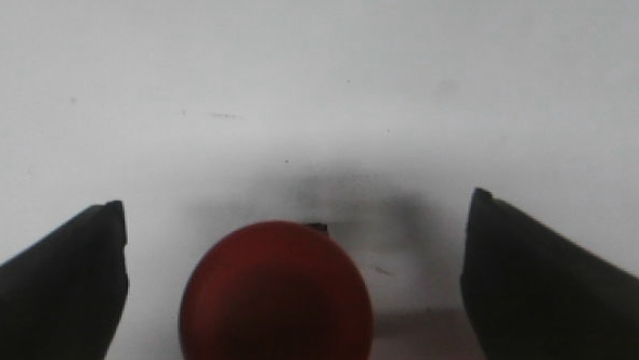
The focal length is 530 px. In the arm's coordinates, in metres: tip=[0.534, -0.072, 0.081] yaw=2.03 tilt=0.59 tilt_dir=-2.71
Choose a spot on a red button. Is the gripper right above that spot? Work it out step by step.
Red button: at (276, 313)
Going straight down, the gripper lands at: (291, 268)
Offset right in the image ≈ -0.004 m
Offset up in the image ≈ -0.006 m
Image right, in the arm's axes = (cos(yaw), sin(yaw)) = (cos(2.03), sin(2.03)) = (-0.443, 0.896)
Image up, in the arm's axes = (-sin(yaw), cos(yaw)) = (-0.896, -0.443)
Move = offset right × image right + offset up × image up = -0.004 × (-0.443, 0.896) + (-0.006) × (-0.896, -0.443) = (0.007, -0.001) m
New position = tip + move = (0.534, -0.072) + (0.007, -0.001) = (0.541, -0.073) m
Distance to move = √(0.007² + (-0.001)²) = 0.007 m
Lined up (within 0.02 m)? 0.007 < 0.02, so yes
